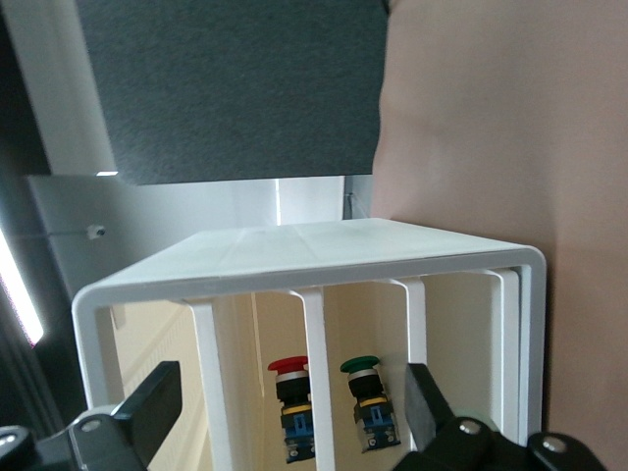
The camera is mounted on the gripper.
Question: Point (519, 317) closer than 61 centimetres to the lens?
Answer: Yes.

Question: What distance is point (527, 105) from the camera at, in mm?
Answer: 265 millimetres from the camera.

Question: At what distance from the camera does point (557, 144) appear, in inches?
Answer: It's roughly 9.4 inches from the lens.

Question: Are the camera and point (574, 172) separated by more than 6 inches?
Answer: Yes.

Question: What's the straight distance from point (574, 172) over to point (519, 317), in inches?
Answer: About 3.9 inches.

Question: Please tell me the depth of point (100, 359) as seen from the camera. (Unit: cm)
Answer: 22.2 centimetres or so.

